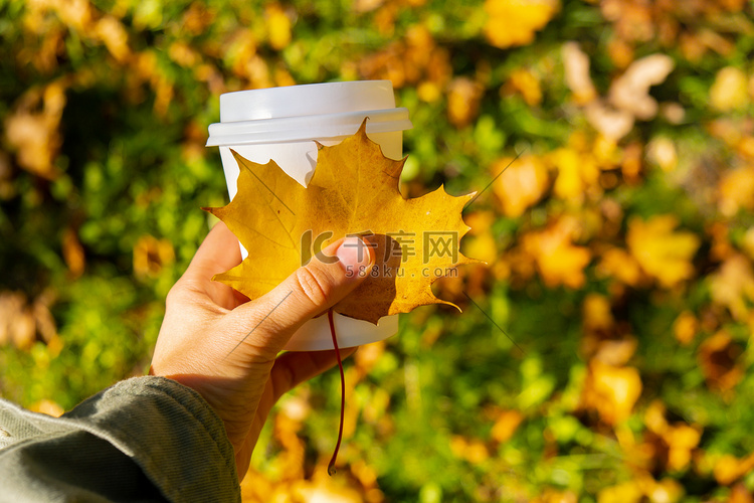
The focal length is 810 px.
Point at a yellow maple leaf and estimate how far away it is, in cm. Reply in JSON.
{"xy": [341, 214], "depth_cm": 35.8}
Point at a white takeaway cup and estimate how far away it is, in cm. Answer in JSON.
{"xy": [296, 155], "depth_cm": 35.7}
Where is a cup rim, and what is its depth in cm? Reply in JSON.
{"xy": [307, 127], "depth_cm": 35.0}
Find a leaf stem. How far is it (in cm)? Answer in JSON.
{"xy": [342, 393], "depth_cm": 39.9}
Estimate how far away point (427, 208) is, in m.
0.352
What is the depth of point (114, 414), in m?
0.317
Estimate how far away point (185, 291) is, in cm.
41.3
